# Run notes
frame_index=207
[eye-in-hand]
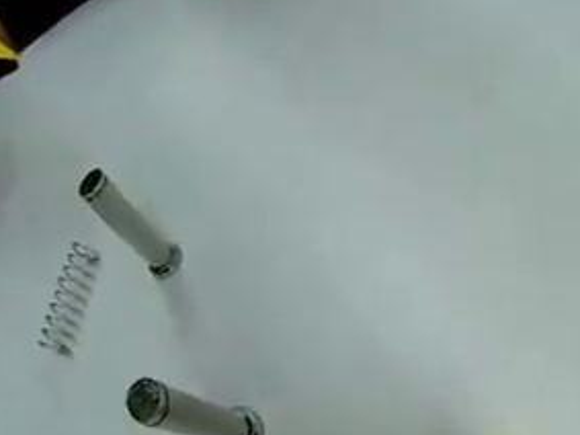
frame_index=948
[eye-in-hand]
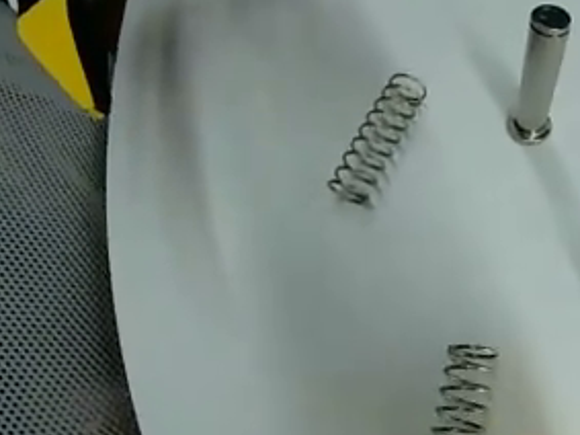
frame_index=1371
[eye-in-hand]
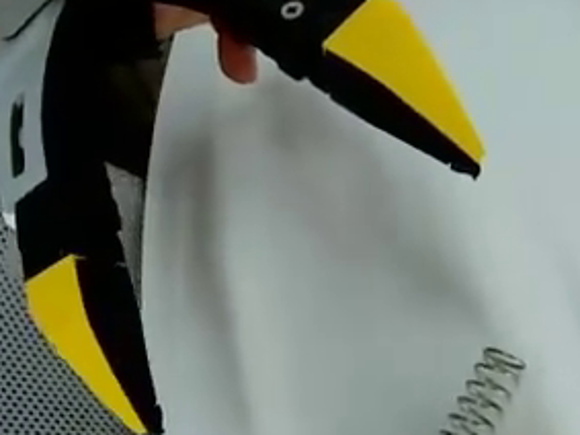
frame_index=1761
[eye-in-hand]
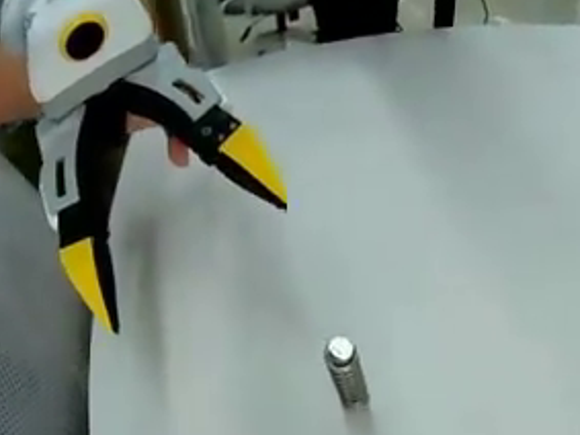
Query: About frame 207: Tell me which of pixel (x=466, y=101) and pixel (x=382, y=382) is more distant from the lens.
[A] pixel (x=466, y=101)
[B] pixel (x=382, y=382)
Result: A
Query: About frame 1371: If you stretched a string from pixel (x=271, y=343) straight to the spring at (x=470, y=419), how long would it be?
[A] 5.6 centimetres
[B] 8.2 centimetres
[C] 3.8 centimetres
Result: B
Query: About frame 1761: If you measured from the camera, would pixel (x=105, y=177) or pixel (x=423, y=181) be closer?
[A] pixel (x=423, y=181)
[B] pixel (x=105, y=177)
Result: B
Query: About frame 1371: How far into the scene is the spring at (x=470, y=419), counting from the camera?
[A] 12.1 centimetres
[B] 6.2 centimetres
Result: A
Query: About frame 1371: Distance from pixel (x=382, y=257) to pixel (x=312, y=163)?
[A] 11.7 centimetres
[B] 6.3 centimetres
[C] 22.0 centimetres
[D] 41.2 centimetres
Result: B
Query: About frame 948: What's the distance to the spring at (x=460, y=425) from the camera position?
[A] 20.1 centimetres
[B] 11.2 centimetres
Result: B
